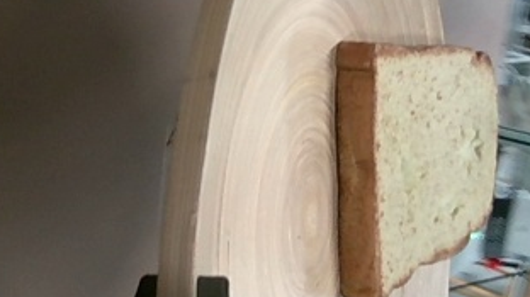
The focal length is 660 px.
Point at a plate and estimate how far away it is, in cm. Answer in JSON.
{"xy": [257, 160], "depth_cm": 22.1}
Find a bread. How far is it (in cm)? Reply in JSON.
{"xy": [427, 160], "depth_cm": 29.6}
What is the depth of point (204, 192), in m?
0.14
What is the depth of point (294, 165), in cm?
24.4
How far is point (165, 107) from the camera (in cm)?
42.1
